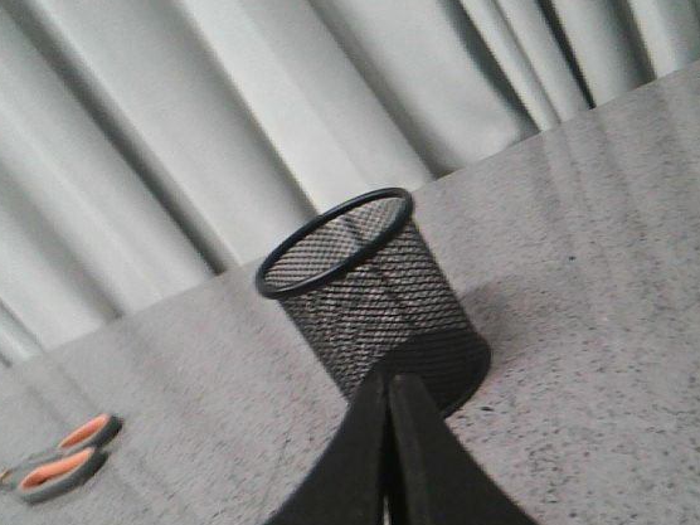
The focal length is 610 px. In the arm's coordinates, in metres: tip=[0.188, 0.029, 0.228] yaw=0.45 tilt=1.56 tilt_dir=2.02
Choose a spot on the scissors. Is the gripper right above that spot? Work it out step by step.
Scissors: at (61, 455)
Going straight down, the gripper lands: below the picture
Error right in the picture ≈ -0.327 m
Error up in the picture ≈ 0.288 m
Picture right, in the arm's axes = (cos(yaw), sin(yaw)) = (cos(0.45), sin(0.45)) = (0.900, 0.435)
Picture up, in the arm's axes = (-sin(yaw), cos(yaw)) = (-0.435, 0.900)
Move = error right * picture right + error up * picture up = -0.327 * (0.900, 0.435) + 0.288 * (-0.435, 0.900) = (-0.420, 0.117) m
New position = tip + move = (0.188, 0.029) + (-0.420, 0.117) = (-0.232, 0.146) m
Length of the move = sqrt((-0.420)^2 + 0.117^2) = 0.436 m
Lined up (within 0.02 m)? 0.436 >= 0.02, so no
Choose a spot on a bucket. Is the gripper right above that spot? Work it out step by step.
Bucket: at (370, 302)
Going straight down, the gripper lands: below the picture
Error right in the picture ≈ -0.028 m
Error up in the picture ≈ 0.149 m
Picture right, in the arm's axes = (cos(yaw), sin(yaw)) = (cos(0.45), sin(0.45)) = (0.900, 0.435)
Picture up, in the arm's axes = (-sin(yaw), cos(yaw)) = (-0.435, 0.900)
Move = error right * picture right + error up * picture up = -0.028 * (0.900, 0.435) + 0.149 * (-0.435, 0.900) = (-0.090, 0.122) m
New position = tip + move = (0.188, 0.029) + (-0.090, 0.122) = (0.098, 0.151) m
Length of the move = sqrt((-0.090)^2 + 0.122^2) = 0.152 m
Lined up (within 0.02 m)? 0.152 >= 0.02, so no
